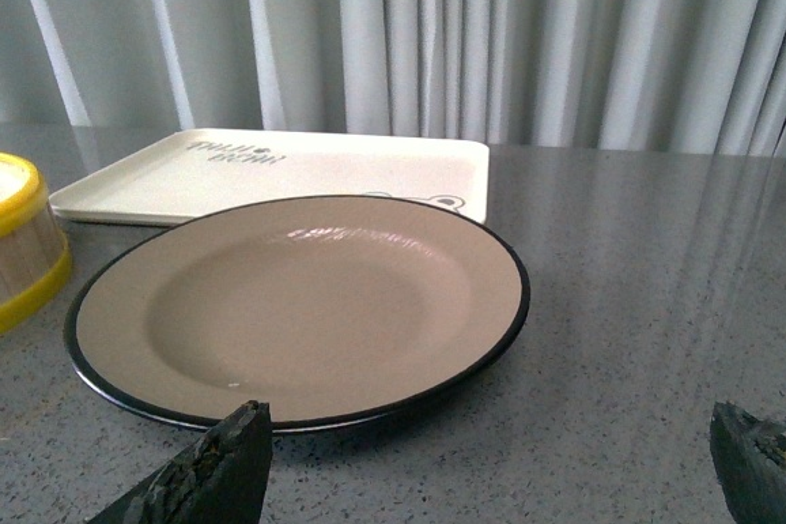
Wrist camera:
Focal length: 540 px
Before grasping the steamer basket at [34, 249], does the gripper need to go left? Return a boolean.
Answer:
True
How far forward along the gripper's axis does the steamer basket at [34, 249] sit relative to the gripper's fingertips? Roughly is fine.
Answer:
23 cm ahead.
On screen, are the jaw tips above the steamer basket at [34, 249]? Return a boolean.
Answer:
False.
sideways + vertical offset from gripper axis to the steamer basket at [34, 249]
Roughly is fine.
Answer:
Move 26 cm left and 7 cm down.
